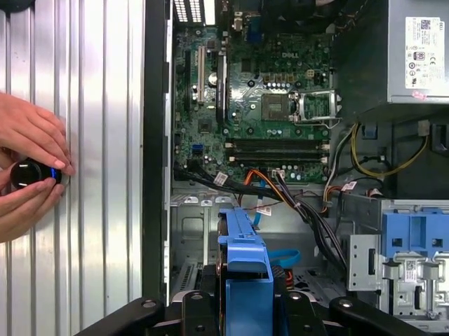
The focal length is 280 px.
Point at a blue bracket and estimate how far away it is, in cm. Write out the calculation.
Pixel: (250, 294)
Endpoints: (227, 274), (270, 270)
Size in pixels = √((270 − 227)² + (274 − 270)²) = 43 px
Real size ≈ 2.1 cm
Distance = focal length × real size / size in pixels = 280 × 2.1 / 43 = 13.7 cm
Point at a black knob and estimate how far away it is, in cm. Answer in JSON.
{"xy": [29, 171], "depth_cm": 40.2}
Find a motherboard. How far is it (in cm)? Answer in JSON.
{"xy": [256, 105], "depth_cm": 43.8}
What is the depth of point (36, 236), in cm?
45.4
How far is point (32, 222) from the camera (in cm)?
41.3
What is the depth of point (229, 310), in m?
0.124
